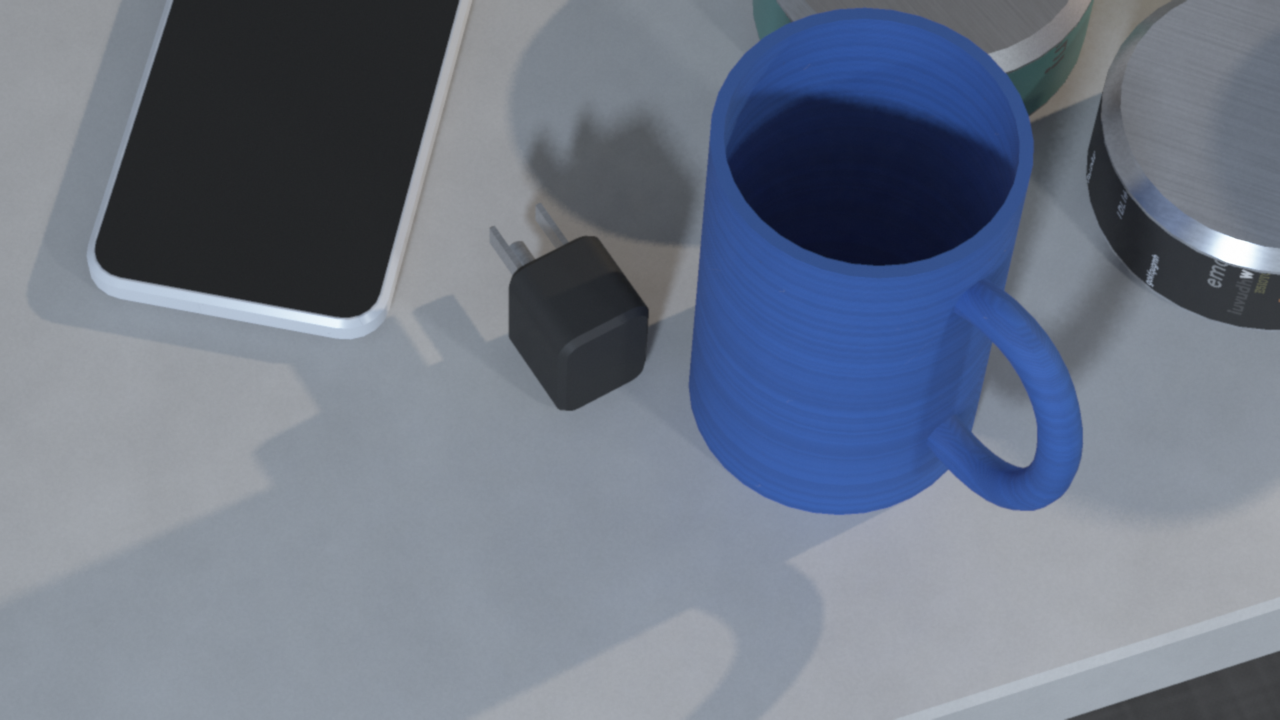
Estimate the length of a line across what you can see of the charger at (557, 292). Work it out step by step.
Real span ~ 4.3 cm
Endpoints: (522, 241), (621, 385)
Apparent span = sqrt((621 - 522)**2 + (385 - 241)**2) = 175 px
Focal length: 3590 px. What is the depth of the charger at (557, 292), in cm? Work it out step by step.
Distance = focal length * real span / apparent span = 3590 * 4.3 / 175 = 88.2 cm
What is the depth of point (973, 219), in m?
0.820
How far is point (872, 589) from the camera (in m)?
0.831
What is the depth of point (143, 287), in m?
0.857
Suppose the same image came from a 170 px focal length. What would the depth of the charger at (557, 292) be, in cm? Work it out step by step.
Distance = focal length * real span / apparent span = 170 * 4.3 / 175 = 4.2 cm
